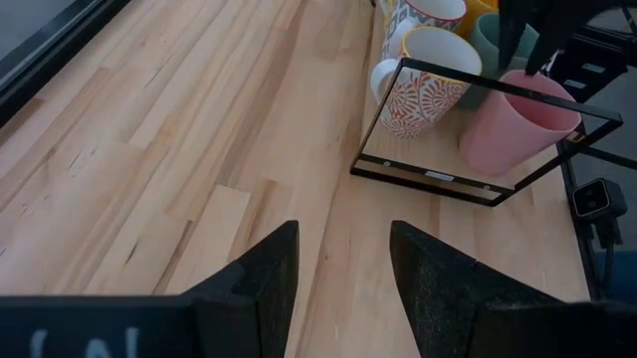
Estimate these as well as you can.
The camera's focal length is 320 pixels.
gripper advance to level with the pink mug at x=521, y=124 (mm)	222
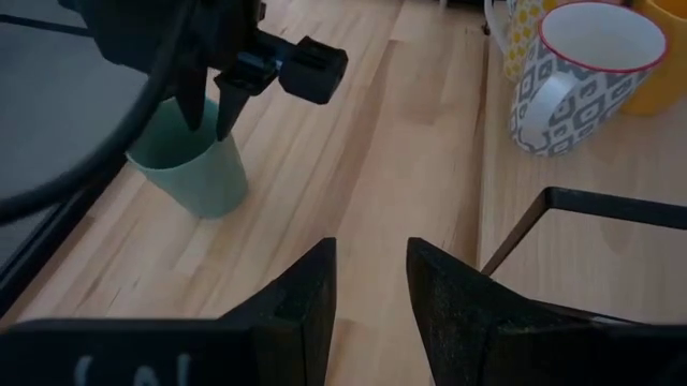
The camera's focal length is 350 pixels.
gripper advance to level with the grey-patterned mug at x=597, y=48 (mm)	187
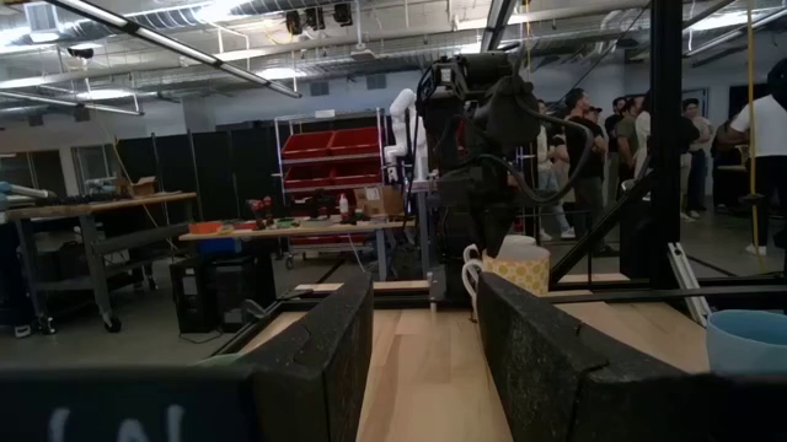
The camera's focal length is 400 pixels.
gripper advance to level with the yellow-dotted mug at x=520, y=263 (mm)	363
